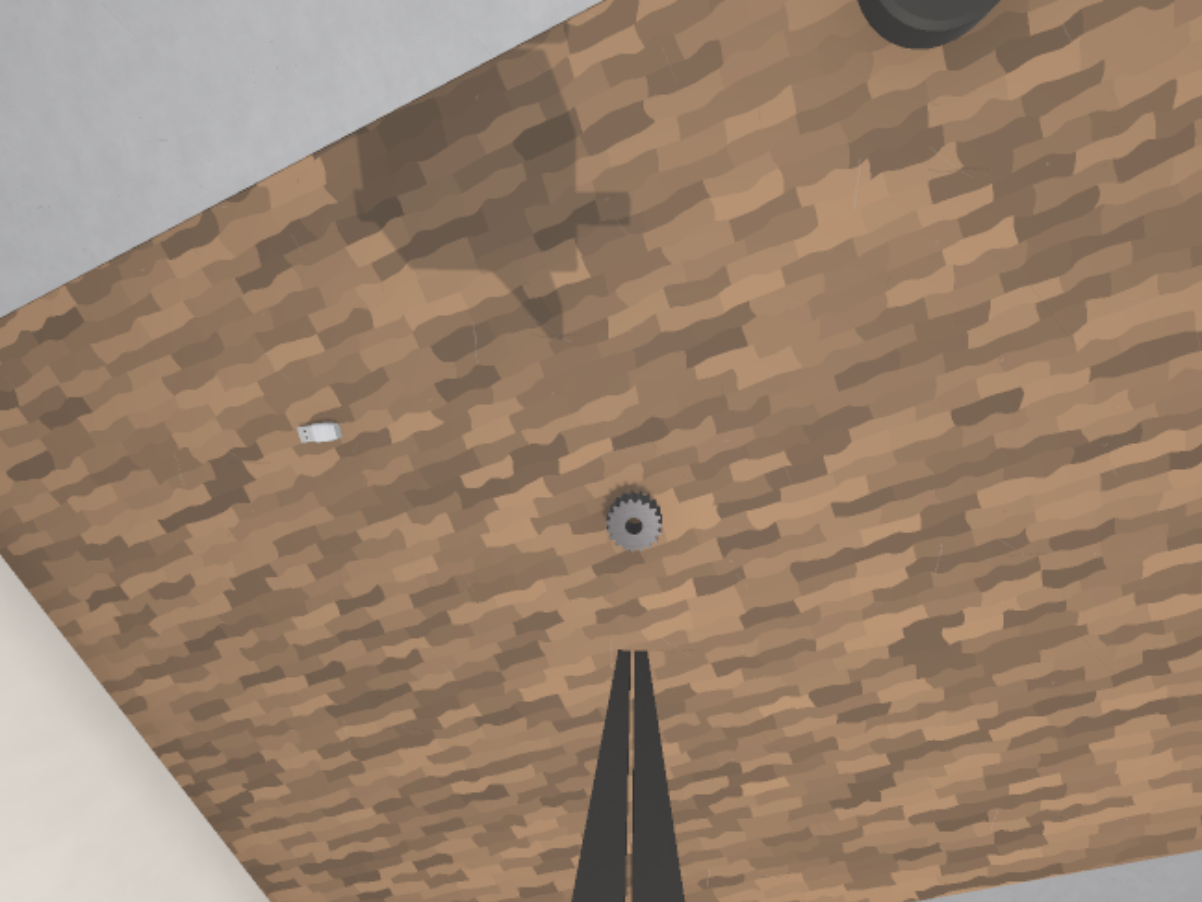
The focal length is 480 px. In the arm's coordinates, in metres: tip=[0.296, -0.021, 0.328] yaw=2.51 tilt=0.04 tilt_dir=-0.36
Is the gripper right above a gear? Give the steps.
Gear: pixel (635, 529)
Where the gripper would land: (649, 462)
Error right in the picture ≈ -0.009 m
Error up in the picture ≈ -0.050 m
Picture right, in the arm's axes = (cos(yaw), sin(yaw)) = (cos(2.51), sin(2.51)) = (-0.807, 0.590)
Picture up, in the arm's axes = (-sin(yaw), cos(yaw)) = (-0.590, -0.807)
Move = error right × picture right + error up × picture up = -0.009 × (-0.807, 0.590) + (-0.050) × (-0.590, -0.807) = (0.037, 0.035) m
Goal = tip + move = (0.296, -0.021) + (0.037, 0.035) = (0.333, 0.014) m
Length of the move = √(0.037² + 0.035²) = 0.051 m
Lined up (within 0.02 m)? 0.051 ≥ 0.02, so no
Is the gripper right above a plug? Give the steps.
Plug: pixel (319, 433)
Where the gripper would land: (649, 462)
Error right in the picture ≈ -0.250 m
Error up in the picture ≈ 0.019 m
Picture right, in the arm's axes = (cos(yaw), sin(yaw)) = (cos(2.51), sin(2.51)) = (-0.807, 0.590)
Picture up, in the arm's axes = (-sin(yaw), cos(yaw)) = (-0.590, -0.807)
Move = error right × picture right + error up × picture up = -0.250 × (-0.807, 0.590) + 0.019 × (-0.590, -0.807) = (0.191, -0.163) m
Goal = tip + move = (0.296, -0.021) + (0.191, -0.163) = (0.487, -0.184) m
Length of the move = √(0.191² + (-0.163)²) = 0.251 m
Lined up (within 0.02 m)? 0.251 ≥ 0.02, so no
